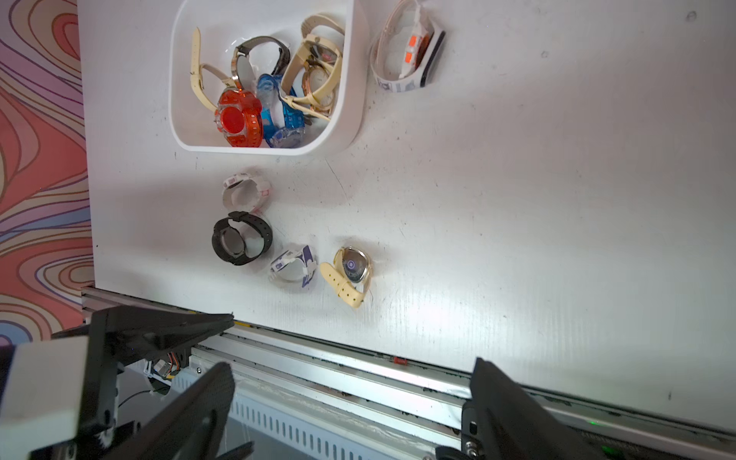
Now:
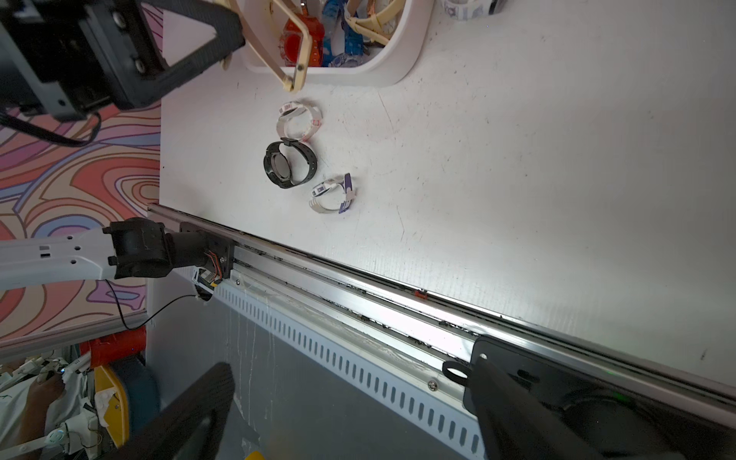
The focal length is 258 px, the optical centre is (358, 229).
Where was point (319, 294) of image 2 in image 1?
[292, 373]
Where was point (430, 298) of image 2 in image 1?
[410, 363]
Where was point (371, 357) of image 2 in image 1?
[359, 438]
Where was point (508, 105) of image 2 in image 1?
[453, 169]
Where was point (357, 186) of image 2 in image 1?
[317, 255]
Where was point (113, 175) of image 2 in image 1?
[32, 264]
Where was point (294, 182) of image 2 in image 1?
[250, 257]
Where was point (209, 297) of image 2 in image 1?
[167, 390]
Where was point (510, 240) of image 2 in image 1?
[478, 299]
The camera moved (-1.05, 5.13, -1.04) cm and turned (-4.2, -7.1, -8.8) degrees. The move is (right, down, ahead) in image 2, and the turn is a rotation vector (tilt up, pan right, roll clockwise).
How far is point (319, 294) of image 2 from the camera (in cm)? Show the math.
Match in image 1: (292, 373)
Lens distortion: small, but non-square pixels can throw off triangulation
Estimated depth ≈ 36.4 cm
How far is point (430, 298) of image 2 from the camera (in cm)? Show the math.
Match in image 1: (410, 363)
Lens distortion: small, but non-square pixels can throw off triangulation
Estimated depth ≈ 28.8 cm
